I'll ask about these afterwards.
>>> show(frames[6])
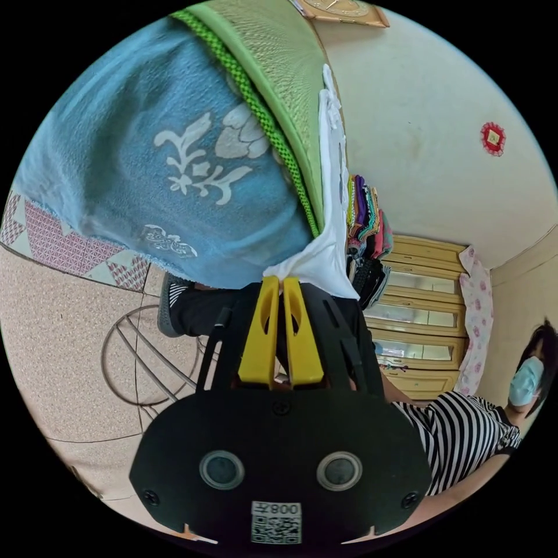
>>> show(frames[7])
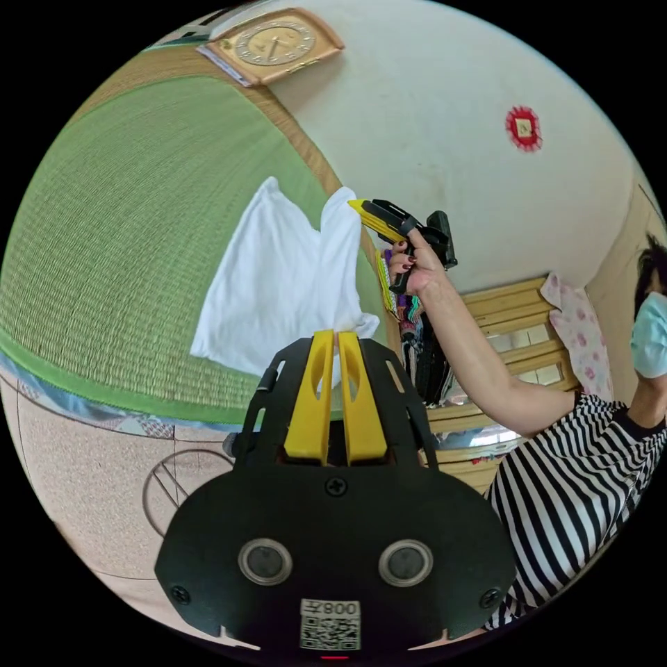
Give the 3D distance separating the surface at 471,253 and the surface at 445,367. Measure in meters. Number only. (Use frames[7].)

0.91

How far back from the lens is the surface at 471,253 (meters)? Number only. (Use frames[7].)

1.21

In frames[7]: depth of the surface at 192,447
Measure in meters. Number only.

0.59

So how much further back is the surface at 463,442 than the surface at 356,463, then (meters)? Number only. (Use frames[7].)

1.30

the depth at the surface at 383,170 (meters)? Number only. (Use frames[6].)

0.92

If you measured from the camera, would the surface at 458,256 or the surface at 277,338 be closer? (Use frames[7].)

surface at 277,338

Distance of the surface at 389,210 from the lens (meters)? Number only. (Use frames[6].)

1.34

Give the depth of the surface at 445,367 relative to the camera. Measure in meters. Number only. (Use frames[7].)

1.20

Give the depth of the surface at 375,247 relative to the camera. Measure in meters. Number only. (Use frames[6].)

1.31

